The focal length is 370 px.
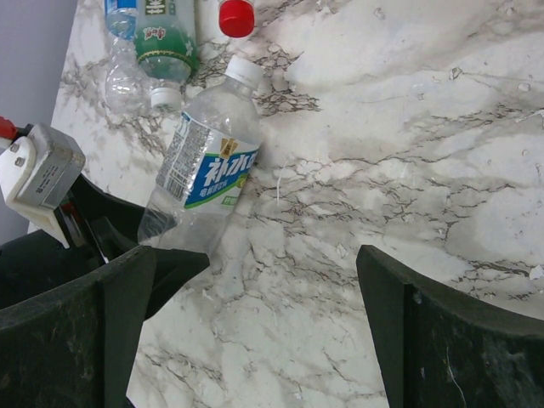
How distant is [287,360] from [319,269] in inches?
3.24

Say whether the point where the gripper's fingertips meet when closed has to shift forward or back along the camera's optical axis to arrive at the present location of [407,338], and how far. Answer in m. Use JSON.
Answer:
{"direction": "back", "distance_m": 0.052}

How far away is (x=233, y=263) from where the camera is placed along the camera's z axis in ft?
1.150

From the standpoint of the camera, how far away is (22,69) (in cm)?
63.1

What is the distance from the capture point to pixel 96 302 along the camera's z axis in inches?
3.92

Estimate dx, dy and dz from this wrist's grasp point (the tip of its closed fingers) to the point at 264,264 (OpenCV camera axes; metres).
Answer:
(0.001, 0.035, 0.178)

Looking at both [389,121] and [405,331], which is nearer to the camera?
[405,331]

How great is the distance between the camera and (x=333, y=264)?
0.285m

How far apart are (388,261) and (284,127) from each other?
22.4 cm

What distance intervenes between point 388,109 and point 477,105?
5.9cm

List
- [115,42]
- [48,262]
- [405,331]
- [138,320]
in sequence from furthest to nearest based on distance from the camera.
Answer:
1. [115,42]
2. [48,262]
3. [138,320]
4. [405,331]

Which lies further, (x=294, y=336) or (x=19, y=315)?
(x=294, y=336)

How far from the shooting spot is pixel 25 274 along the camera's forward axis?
246mm

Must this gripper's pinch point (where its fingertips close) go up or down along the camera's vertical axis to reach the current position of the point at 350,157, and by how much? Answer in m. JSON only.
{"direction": "up", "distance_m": 0.055}

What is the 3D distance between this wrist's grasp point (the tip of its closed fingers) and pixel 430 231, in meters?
0.147

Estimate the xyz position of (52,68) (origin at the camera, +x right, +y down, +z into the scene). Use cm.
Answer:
(-39.9, -24.6, 66.3)

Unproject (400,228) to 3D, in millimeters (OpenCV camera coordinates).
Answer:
(89, 17, 256)

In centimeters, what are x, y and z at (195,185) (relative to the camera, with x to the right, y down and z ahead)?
(-6.3, -1.5, 30.2)

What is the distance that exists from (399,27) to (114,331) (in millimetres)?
270

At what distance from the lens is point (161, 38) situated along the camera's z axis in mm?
361

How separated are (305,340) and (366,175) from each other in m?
0.139

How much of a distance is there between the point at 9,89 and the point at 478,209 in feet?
2.397

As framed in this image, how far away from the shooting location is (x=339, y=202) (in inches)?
11.28

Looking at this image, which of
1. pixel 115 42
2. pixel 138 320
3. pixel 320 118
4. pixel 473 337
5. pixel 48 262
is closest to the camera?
pixel 473 337

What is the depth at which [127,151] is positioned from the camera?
48.4 centimetres

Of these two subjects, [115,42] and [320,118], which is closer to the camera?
[320,118]

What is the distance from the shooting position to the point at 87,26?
1.941ft
